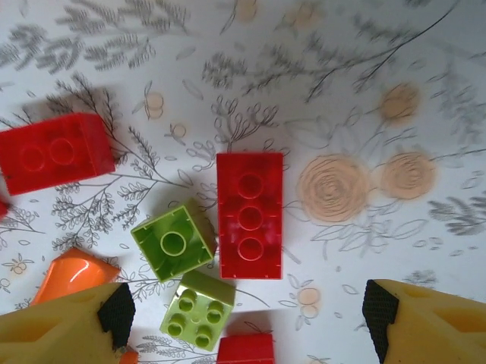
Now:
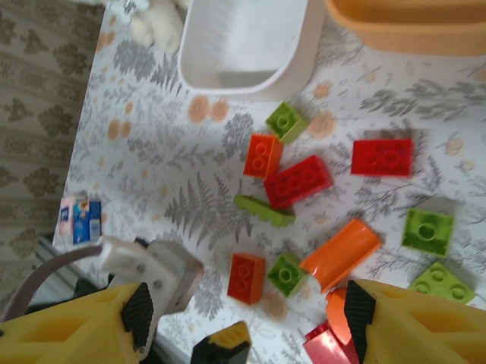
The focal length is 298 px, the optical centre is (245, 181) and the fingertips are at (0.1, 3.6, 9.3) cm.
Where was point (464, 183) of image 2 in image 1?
[183, 155]
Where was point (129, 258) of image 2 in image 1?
out of view
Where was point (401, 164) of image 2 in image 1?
[82, 158]
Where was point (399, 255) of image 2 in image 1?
[143, 279]
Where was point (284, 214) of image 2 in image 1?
out of view
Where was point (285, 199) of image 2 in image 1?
out of view
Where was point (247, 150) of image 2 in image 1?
out of view
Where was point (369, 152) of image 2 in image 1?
[27, 149]
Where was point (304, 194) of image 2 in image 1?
out of view
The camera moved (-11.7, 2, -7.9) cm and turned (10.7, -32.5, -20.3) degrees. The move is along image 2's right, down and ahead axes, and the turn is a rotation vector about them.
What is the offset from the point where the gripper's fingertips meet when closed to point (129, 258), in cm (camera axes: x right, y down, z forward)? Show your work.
In image 1: out of view, so can't triangulate
Estimated depth ≈ 20.4 cm
Right of the camera = (x - centre x) · depth / focal length = (129 - 245) · 20.4 / 298 = -7.9 cm
Down from the camera = (y - centre y) · depth / focal length = (258 - 181) · 20.4 / 298 = 5.3 cm
From the fingertips = (right, down, depth) - fingertips = (-7.9, 5.3, 20.4) - (0.1, 3.6, 9.3) = (-8.0, 1.7, 11.1) cm
Between the fingers? no
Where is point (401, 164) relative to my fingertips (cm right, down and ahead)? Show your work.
In image 1: (82, 158)
Lens distortion: small
Corrected for the turn = (82, 158) rotated by (-10.7, 32.5, 20.3) degrees = (269, 193)
Shift in x = 269 - 401 = -132 px
Pixels from centre = 269 - 245 = 24 px
Depth = (focal length · move right - pixels from centre · move ahead) / shift = (298 · (-11.7) - 24 · (-7.9)) / (-132) = (-3486.6 - (-189.6)) / (-132) = -3297 / (-132) = 25.0 cm
Right of the camera = (x - centre x) · depth / focal length = (401 - 245) · 25.0 / 298 = 13.1 cm
Down from the camera = (y - centre y) · depth / focal length = (164 - 181) · 25.0 / 298 = -1.4 cm
From the fingertips = (right, down, depth) - fingertips = (13.1, -1.4, 25.0) - (0.1, 3.6, 9.3) = (13.0, -5.0, 15.7) cm
Between the fingers? no
